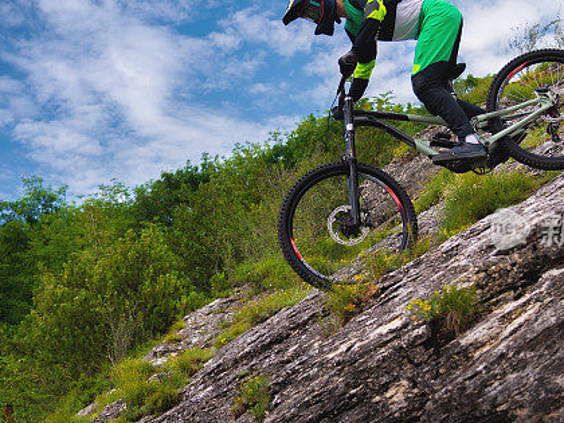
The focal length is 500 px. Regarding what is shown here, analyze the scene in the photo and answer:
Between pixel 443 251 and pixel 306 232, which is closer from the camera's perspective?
pixel 443 251

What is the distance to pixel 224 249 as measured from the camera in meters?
28.7

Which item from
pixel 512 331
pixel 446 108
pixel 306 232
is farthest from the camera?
pixel 306 232

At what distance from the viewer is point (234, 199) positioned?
33.9 metres

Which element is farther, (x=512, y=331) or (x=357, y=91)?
(x=357, y=91)

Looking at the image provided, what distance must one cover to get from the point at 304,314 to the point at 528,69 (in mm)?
4554

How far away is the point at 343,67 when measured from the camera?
636cm

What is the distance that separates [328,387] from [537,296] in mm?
2185

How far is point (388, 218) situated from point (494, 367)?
9.95 feet

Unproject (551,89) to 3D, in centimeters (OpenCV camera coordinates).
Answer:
(334, -151, 656)

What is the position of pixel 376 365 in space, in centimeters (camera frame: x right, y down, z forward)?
(92, 152, 496)

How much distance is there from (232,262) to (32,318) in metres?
10.8

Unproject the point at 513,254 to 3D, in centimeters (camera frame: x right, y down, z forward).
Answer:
(236, 45, 530)

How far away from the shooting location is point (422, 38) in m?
6.37

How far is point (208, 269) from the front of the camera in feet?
109

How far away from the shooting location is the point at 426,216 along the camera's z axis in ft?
33.9

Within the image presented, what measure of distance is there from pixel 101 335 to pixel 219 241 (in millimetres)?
13160

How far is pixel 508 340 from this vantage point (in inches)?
171

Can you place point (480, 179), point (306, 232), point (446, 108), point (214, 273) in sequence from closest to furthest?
point (446, 108)
point (480, 179)
point (306, 232)
point (214, 273)

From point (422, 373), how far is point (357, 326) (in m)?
1.42

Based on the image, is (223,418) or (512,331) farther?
(223,418)

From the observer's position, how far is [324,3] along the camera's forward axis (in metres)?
6.24

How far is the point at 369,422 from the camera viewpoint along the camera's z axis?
4.48 metres
